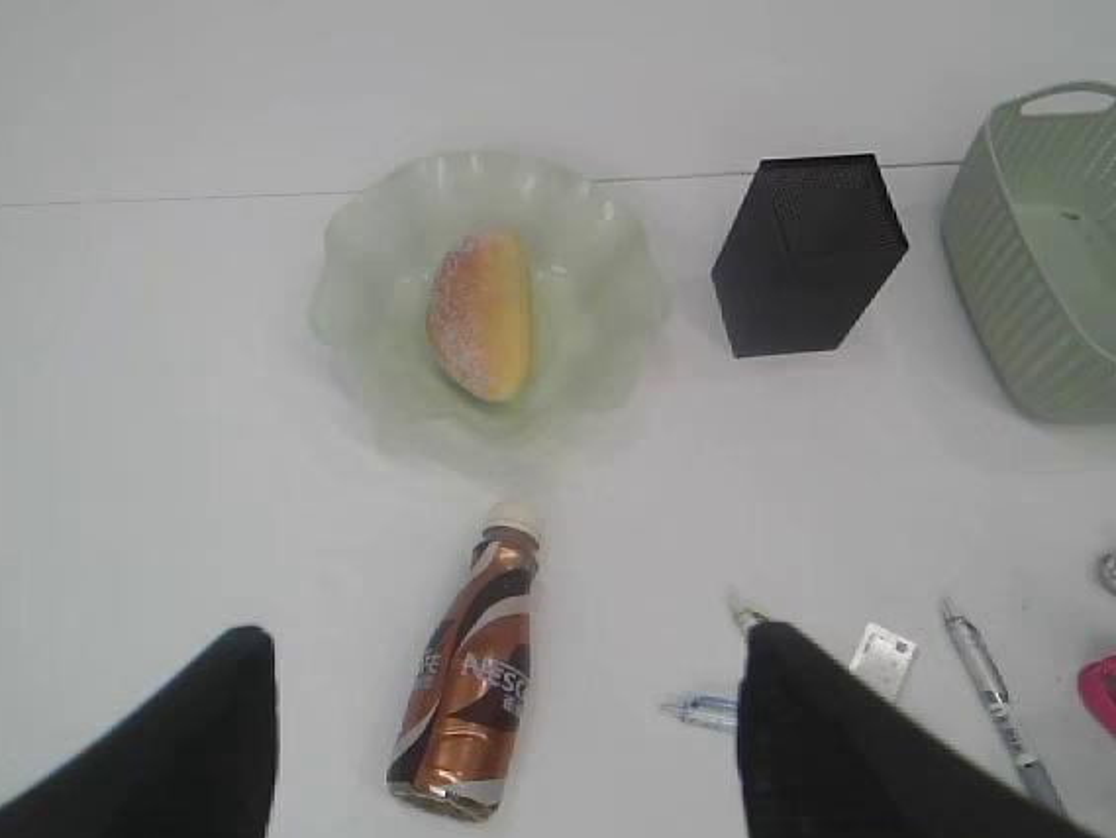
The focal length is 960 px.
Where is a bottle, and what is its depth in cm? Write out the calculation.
Pixel: (479, 670)
Edge pixels: (424, 652), (529, 684)
Size in the image = sqrt((529 - 424)^2 + (684 - 652)^2) = 110 px
Actual size ≈ 5.6 cm
Distance from the camera = focal length * actual size / size in the image = 960 * 5.6 / 110 = 48.9 cm
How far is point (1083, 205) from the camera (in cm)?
69.8
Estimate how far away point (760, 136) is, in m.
0.731
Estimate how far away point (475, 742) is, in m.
0.463
